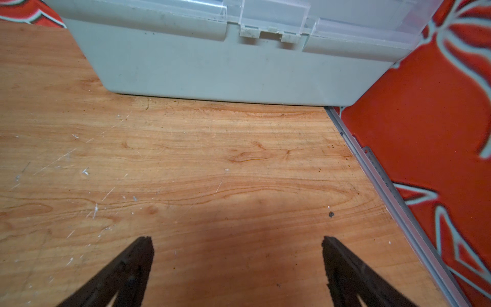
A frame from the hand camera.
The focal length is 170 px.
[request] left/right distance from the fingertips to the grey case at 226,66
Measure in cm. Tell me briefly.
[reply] 2.0 cm left or so.
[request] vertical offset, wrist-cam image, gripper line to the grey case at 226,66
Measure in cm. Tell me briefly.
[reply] 7.9 cm up in the tool frame.
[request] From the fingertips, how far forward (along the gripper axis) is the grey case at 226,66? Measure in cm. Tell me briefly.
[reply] Around 17.3 cm forward.
